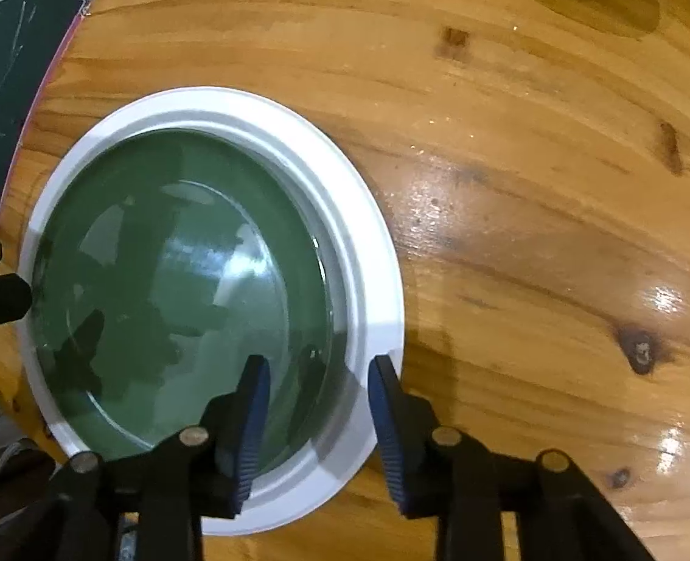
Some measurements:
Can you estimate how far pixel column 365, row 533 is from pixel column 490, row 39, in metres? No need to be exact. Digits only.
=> 0.26
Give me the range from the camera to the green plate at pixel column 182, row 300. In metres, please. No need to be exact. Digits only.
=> 0.16
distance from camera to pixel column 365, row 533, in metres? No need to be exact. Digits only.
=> 0.16
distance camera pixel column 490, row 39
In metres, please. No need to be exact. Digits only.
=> 0.15
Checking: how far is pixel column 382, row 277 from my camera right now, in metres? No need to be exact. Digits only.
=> 0.14
